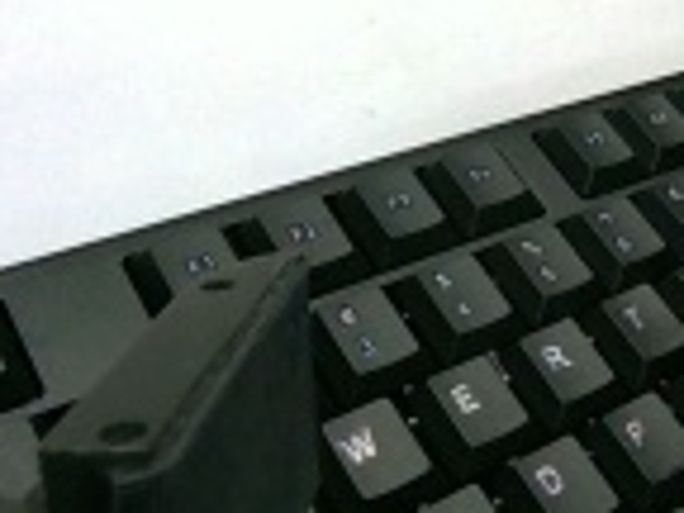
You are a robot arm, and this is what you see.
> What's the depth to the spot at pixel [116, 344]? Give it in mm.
168 mm
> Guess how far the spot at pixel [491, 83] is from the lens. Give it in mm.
251 mm
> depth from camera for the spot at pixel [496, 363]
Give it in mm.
174 mm
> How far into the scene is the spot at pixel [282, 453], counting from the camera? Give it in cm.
9.6 cm
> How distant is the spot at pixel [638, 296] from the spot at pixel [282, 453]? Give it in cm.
10.6 cm
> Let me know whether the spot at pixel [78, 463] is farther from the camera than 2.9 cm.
Yes
